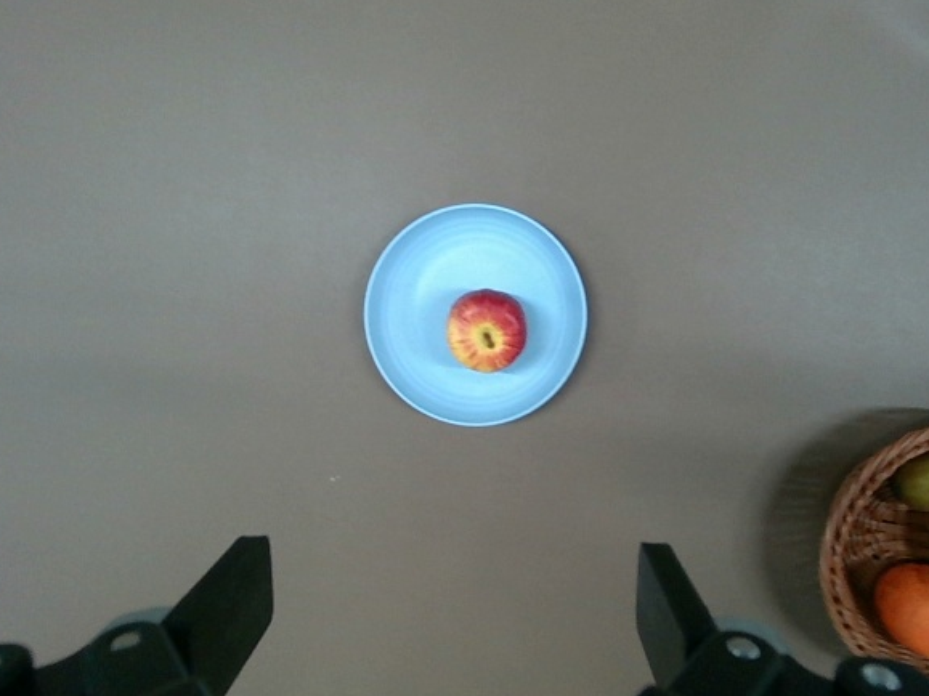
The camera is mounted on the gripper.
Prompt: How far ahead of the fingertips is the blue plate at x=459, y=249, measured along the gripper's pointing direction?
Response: Looks like 16.3 in.

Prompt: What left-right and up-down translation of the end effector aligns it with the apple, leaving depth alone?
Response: The move is 0.1 in right and 2.0 in up.

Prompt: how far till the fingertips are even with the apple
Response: Still 14.0 in.

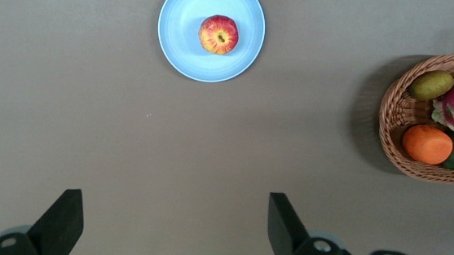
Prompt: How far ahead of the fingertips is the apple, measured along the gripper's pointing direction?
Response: Looks like 15.7 in.

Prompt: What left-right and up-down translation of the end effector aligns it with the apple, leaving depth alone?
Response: The move is 1.9 in right and 5.1 in up.

